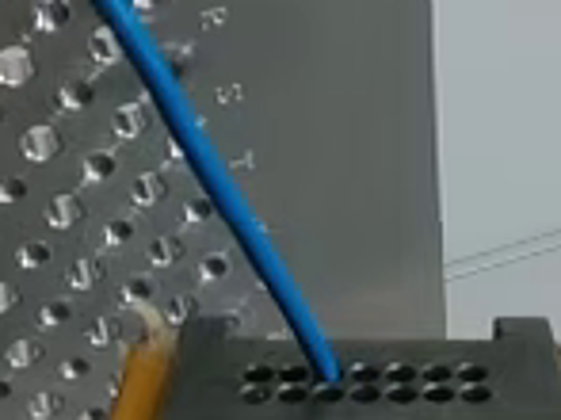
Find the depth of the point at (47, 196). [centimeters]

26 centimeters

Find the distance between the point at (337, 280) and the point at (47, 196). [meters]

0.08 meters

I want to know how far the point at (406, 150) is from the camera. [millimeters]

284 millimeters

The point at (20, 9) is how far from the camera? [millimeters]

235 millimeters

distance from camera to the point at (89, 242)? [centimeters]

28 centimeters

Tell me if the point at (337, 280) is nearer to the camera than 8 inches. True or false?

false

